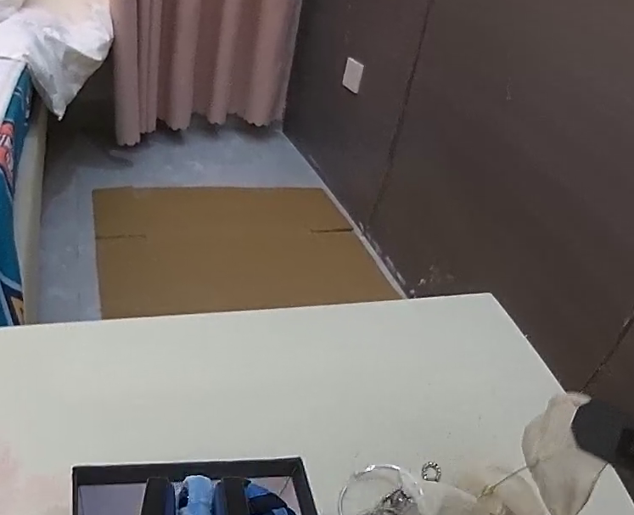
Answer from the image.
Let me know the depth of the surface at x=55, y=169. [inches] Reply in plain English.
Along the camera's viewing axis, the surface at x=55, y=169 is 54.3 inches out.
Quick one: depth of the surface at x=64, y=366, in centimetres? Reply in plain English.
The camera is separated from the surface at x=64, y=366 by 29.8 centimetres.
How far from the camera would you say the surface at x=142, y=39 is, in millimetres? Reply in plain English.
Looking through the camera, the surface at x=142, y=39 is about 1352 millimetres away.
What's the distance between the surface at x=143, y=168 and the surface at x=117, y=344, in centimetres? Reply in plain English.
Between the surface at x=143, y=168 and the surface at x=117, y=344, the distance is 125.2 centimetres.
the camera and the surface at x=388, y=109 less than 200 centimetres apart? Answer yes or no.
yes
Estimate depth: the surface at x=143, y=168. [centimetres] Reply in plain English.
The camera is separated from the surface at x=143, y=168 by 147.7 centimetres.
